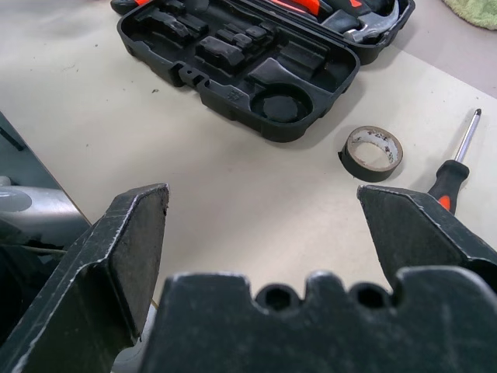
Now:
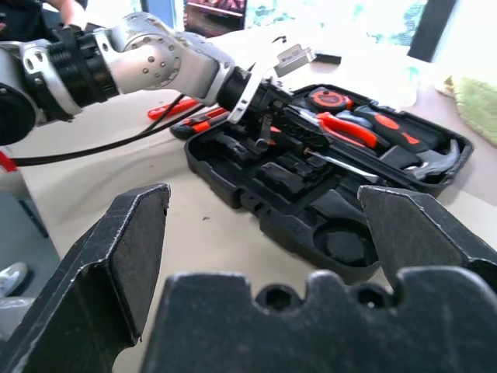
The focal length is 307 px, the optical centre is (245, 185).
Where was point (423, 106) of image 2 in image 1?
out of view
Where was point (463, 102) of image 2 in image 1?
out of view
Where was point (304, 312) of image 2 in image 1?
on the gripper
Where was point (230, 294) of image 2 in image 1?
on the gripper
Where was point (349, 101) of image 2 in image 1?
out of view
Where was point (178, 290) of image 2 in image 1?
on the gripper
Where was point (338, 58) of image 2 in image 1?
out of view
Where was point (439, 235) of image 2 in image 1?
on the gripper
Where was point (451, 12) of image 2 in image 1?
out of view
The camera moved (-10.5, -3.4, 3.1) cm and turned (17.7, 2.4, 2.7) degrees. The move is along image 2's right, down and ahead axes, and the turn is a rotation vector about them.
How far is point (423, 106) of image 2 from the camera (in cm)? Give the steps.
In image 1: out of view, so can't triangulate
Estimated depth ≈ 48.8 cm
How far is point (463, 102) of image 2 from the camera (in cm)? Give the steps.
In image 1: out of view, so can't triangulate
Estimated depth ≈ 45.4 cm
